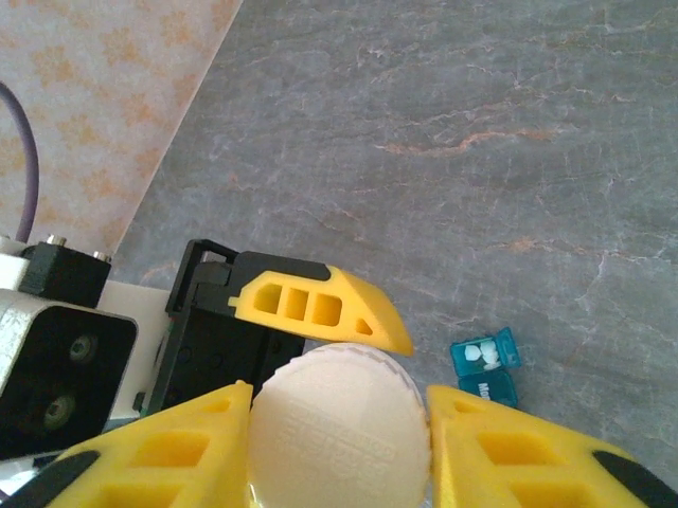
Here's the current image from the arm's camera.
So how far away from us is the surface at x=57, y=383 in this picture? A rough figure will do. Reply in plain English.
The distance from the camera to the surface at x=57, y=383 is 4 inches.
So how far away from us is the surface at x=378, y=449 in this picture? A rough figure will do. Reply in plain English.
The distance from the camera to the surface at x=378, y=449 is 3 inches.
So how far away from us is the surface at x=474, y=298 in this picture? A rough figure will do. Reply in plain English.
The distance from the camera to the surface at x=474, y=298 is 14 inches.
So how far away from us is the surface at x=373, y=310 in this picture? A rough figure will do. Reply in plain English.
The distance from the camera to the surface at x=373, y=310 is 6 inches.
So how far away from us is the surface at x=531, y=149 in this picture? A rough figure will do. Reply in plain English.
The distance from the camera to the surface at x=531, y=149 is 14 inches.
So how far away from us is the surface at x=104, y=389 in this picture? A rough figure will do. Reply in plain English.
The distance from the camera to the surface at x=104, y=389 is 5 inches.
